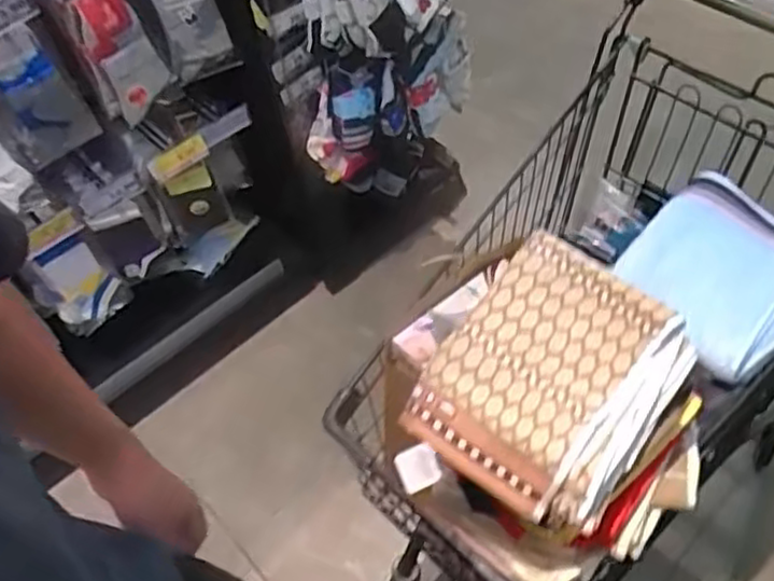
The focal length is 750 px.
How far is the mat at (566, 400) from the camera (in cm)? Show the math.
Opposite edges: (616, 274), (480, 488)
Actual span ≈ 21.8 cm
Apparent span = sqrt((616 - 480)^2 + (488 - 274)^2) = 254 px
Distance from the camera = focal length * actual span / apparent span = 750 * 21.8 / 254 = 64.4 cm
